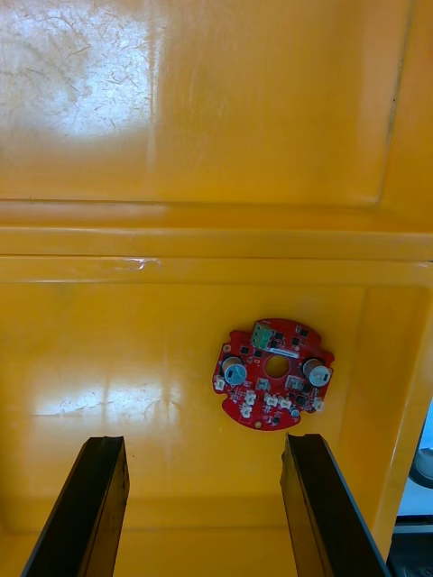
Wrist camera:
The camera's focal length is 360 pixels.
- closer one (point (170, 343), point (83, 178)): point (83, 178)
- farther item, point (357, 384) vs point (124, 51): point (357, 384)
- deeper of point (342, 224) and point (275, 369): point (275, 369)
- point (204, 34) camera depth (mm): 206
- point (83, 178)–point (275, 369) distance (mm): 193
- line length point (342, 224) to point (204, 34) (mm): 137
